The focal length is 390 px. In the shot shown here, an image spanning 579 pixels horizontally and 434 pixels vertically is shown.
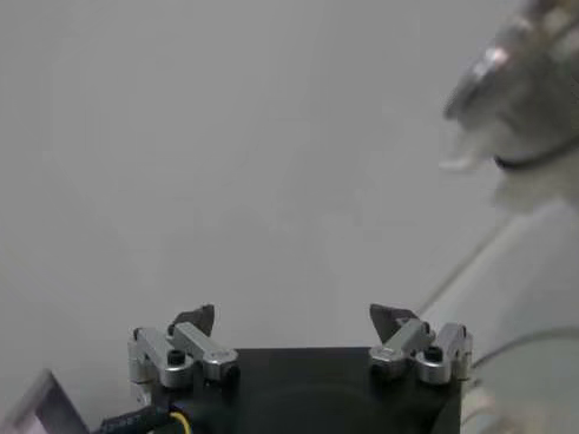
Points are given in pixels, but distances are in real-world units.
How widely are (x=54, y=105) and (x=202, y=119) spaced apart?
0.968 feet

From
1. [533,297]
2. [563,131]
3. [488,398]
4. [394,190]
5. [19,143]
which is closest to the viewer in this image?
[563,131]

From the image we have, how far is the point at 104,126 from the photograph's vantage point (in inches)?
27.92

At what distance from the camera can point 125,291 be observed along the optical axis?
0.744 meters

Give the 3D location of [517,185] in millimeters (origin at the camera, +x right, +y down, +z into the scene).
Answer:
(198, -27, 344)

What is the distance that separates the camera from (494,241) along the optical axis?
62.4 cm

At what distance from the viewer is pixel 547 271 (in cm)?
46.0

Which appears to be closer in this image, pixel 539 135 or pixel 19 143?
pixel 539 135

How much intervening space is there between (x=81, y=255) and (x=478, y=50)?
2.602 ft

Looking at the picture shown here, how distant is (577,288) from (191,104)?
1.992 ft

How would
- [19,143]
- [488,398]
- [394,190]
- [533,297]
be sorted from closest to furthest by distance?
[488,398] → [533,297] → [394,190] → [19,143]

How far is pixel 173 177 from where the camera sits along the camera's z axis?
70.5cm

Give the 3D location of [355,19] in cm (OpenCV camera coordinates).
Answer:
(10.7, -32.0, 63.4)

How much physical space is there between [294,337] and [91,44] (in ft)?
2.145

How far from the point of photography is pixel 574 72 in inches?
9.56

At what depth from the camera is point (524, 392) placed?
1.185 feet

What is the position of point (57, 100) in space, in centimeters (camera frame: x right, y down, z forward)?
(-44.1, -22.0, 71.2)

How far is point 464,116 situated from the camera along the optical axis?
1.094 ft

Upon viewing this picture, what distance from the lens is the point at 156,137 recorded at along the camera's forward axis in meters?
0.700

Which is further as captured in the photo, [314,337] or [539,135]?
[314,337]

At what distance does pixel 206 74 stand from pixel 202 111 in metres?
0.063

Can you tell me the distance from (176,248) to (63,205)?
24.6cm

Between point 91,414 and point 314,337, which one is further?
point 91,414
